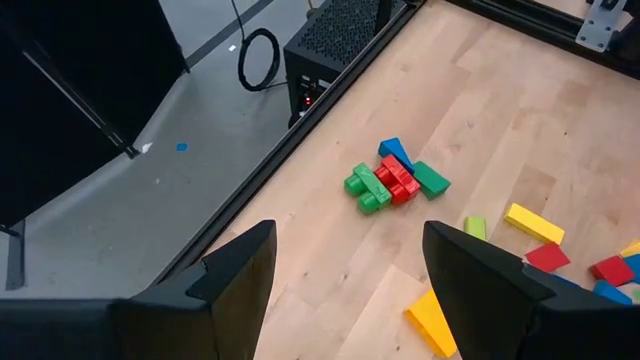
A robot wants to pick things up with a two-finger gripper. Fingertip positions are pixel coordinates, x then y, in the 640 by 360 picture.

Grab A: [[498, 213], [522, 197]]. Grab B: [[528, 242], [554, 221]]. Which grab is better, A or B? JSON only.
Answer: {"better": "B", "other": "slips"}

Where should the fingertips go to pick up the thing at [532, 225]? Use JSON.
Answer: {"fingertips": [[524, 245], [555, 218]]}

